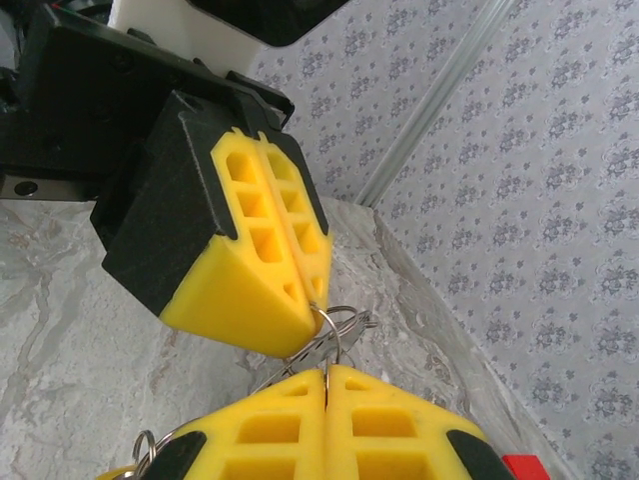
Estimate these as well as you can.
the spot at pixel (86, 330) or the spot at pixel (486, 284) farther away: The spot at pixel (486, 284).
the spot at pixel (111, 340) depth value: 35.8 centimetres.
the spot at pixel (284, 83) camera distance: 69.9 centimetres.
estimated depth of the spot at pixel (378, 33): 70.5 centimetres.
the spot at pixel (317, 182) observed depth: 88.9 centimetres.
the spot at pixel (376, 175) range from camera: 93.4 centimetres.
